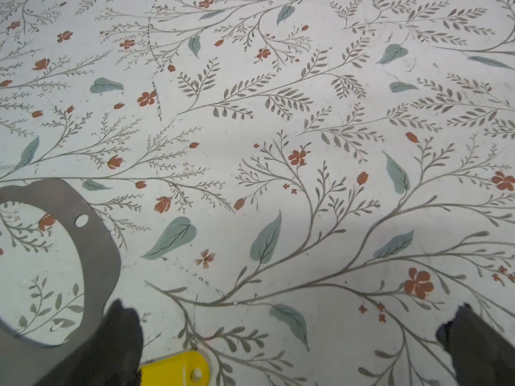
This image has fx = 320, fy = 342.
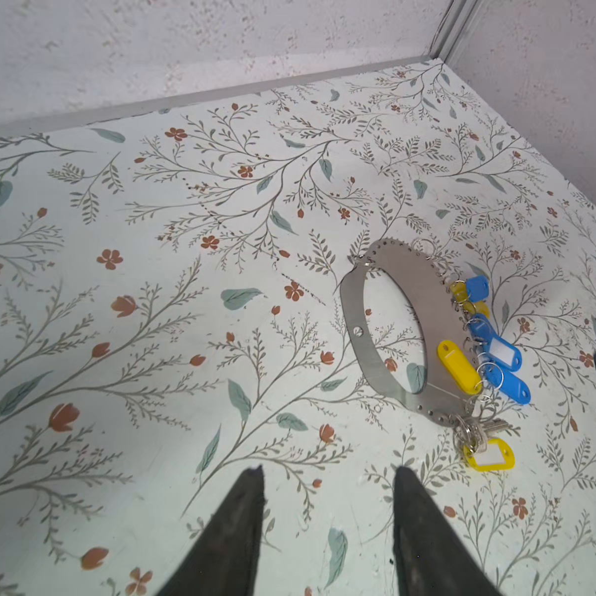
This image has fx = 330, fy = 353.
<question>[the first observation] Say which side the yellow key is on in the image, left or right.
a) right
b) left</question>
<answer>b)</answer>
